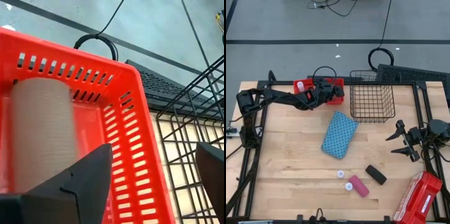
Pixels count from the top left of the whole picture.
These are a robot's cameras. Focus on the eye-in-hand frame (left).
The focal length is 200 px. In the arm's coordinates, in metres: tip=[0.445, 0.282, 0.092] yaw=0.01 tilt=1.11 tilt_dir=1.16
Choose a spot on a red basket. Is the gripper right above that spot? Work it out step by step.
Red basket: pixel (123, 112)
Spot straight below the gripper: (84, 182)
Gap right in the image ≈ 0.011 m
Gap up in the image ≈ 0.056 m
Image right, in the arm's axes = (cos(yaw), sin(yaw)) = (cos(0.01), sin(0.01)) = (1.000, 0.010)
Image up, in the arm's axes = (-sin(yaw), cos(yaw)) = (-0.010, 1.000)
Move = gap right · image right + gap up · image up = 0.011 · (1.000, 0.010) + 0.056 · (-0.010, 1.000) = (0.010, 0.056) m
Goal = tip + move = (0.445, 0.282) + (0.010, 0.056) = (0.455, 0.338) m
Distance to move = √(0.010² + 0.056²) = 0.057 m
Lined up (within 0.02 m)? 0.057 ≥ 0.02, so no
